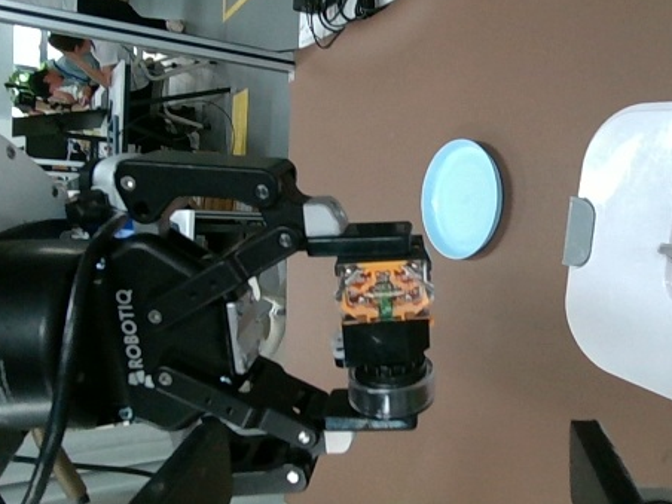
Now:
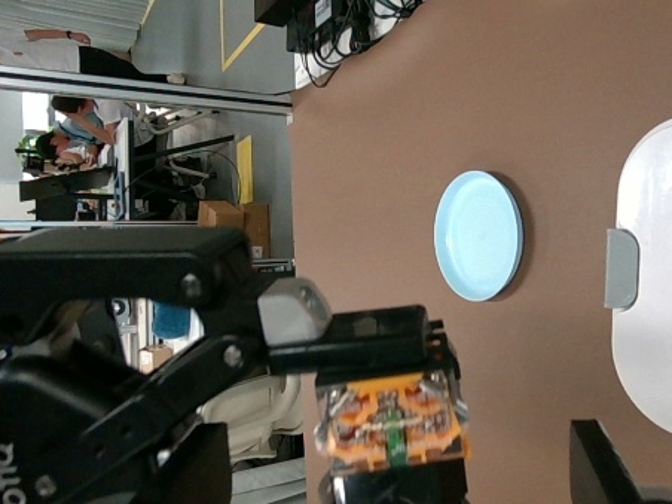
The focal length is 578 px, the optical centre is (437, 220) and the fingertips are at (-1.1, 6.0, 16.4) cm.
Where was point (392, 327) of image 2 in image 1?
[389, 231]
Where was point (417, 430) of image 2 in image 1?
[400, 299]
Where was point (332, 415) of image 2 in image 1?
[346, 284]
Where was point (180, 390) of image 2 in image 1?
[249, 260]
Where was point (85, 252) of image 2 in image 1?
[194, 164]
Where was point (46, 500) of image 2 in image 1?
[154, 326]
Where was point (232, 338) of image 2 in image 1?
[286, 228]
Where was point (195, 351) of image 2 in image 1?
[259, 236]
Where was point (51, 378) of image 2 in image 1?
[159, 248]
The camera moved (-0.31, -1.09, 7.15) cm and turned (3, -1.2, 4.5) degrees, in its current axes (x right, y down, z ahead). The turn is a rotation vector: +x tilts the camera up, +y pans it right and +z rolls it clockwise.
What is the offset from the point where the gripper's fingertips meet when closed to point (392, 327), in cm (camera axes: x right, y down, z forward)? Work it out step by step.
Same point in image 1: (389, 231)
Lens distortion: small
Without the rotation = (389, 231) rotated by (-3, 1.2, -4.5) degrees = (403, 265)
Shift in y = 265 - 327 = -62 px
Pixels from centre = 265 - 220 = 45 px
Depth = (focal length × move down - pixels from centre × move ahead) / shift = (578 × (-1.09) - 45 × 7.15) / (-62) = (-630.02 - 321.75) / (-62) = -951.77 / (-62) = 15.4 cm
Right of the camera = (x - centre x) × depth / focal length = (392 - 437) × 15.4 / 578 = -1.2 cm
Down from the camera = (y - centre y) × depth / focal length = (327 - 220) × 15.4 / 578 = 2.9 cm
Offset = (right, down, depth) - fingertips = (-1.2, 2.9, 15.4) - (-1.1, 6.0, 16.4) = (-0.1, -3.1, -1.0) cm
If I closed now, would that point be between the fingertips? no
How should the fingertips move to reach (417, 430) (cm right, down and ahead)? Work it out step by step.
Same point in image 1: (400, 299)
Lens distortion: small
Without the rotation = (400, 299) rotated by (-3, 1.2, -4.5) degrees = (419, 332)
Shift in y = 332 - 430 = -98 px
Pixels from centre = 332 - 220 = 112 px
Depth = (focal length × move down - pixels from centre × move ahead) / shift = (578 × (-1.09) - 112 × 7.15) / (-98) = (-630.02 - 800.8) / (-98) = -1430.82 / (-98) = 14.6 cm
Right of the camera = (x - centre x) × depth / focal length = (417 - 437) × 14.6 / 578 = -0.5 cm
Down from the camera = (y - centre y) × depth / focal length = (430 - 220) × 14.6 / 578 = 5.3 cm
Offset = (right, down, depth) - fingertips = (-0.5, 5.3, 14.6) - (-1.1, 6.0, 16.4) = (0.6, -0.7, -1.8) cm
If I closed now, would that point be between the fingertips? yes
